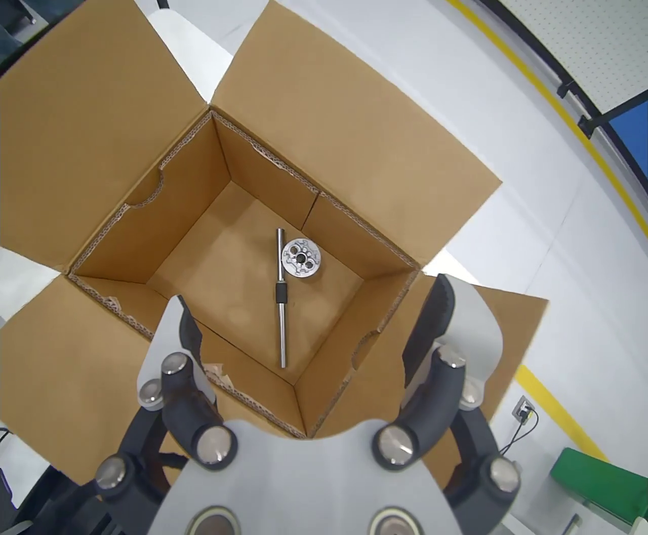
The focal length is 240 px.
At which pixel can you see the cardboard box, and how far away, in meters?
(192, 192), 0.342 meters

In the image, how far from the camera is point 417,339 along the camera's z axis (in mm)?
95

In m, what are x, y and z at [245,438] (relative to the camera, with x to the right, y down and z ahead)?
(-0.017, 0.041, 0.061)

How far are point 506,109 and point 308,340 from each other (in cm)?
190.6

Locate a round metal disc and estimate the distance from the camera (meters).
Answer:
(302,258), 0.374 meters

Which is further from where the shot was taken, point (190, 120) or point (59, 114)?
point (190, 120)

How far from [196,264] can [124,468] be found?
1.203 feet

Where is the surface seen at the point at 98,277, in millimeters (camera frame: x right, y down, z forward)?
(-249, 4, 273)

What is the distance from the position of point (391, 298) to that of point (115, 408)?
0.295m

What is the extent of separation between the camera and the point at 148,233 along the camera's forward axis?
1.015 ft

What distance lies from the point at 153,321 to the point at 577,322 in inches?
79.77

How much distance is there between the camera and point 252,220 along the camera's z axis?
16.45 inches

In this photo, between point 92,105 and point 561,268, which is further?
point 561,268

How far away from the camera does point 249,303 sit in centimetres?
40.6

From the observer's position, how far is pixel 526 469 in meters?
1.177

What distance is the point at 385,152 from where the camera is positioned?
254 mm

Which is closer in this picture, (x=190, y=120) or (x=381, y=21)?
(x=190, y=120)

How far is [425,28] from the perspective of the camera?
1.337 metres

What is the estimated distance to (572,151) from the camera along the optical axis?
1.450 m

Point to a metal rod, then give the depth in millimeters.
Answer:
(281, 303), 398 millimeters
